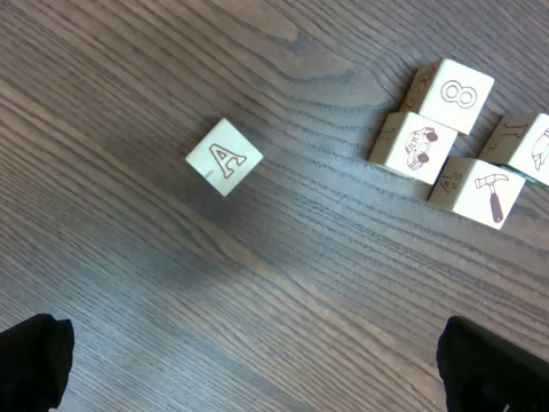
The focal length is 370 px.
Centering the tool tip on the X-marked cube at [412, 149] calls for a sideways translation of 9 centimetres right.
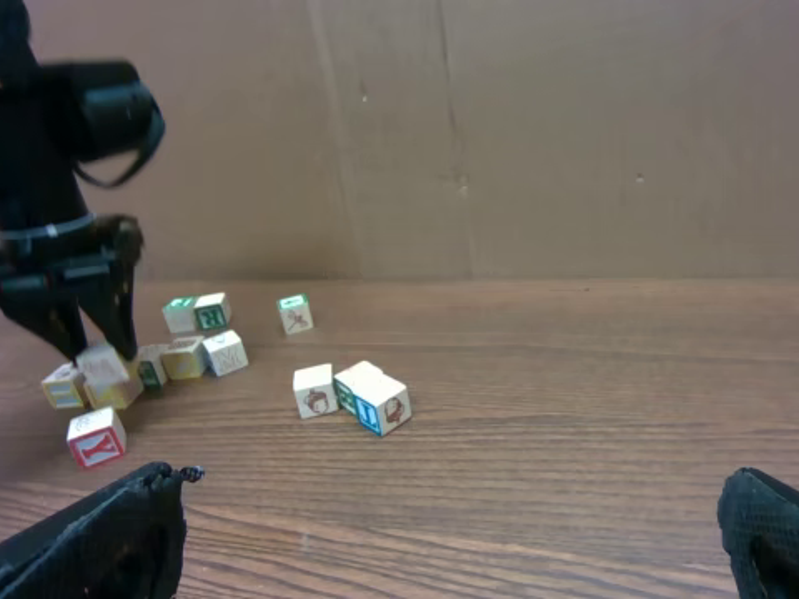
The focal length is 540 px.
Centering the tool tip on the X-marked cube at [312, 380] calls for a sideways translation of 12 centimetres left.
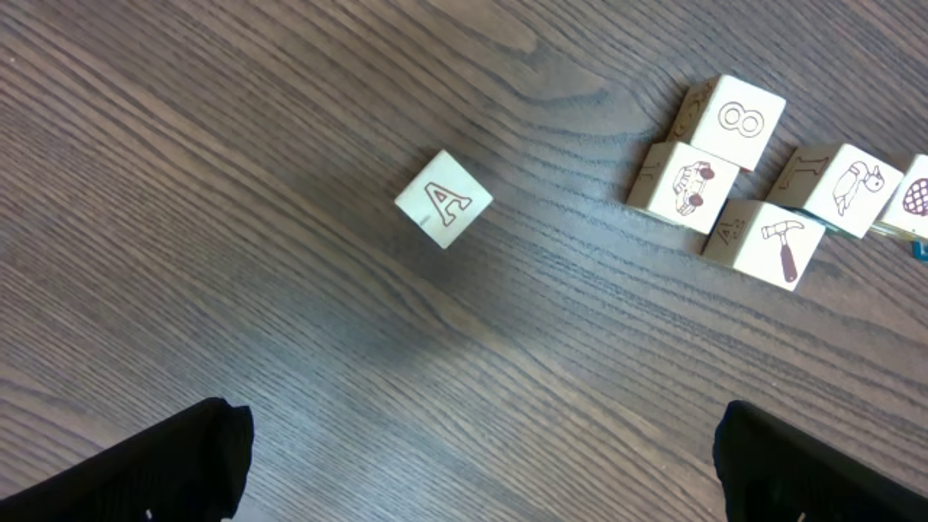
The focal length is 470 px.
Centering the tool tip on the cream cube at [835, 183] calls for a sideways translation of 15 centimetres right.
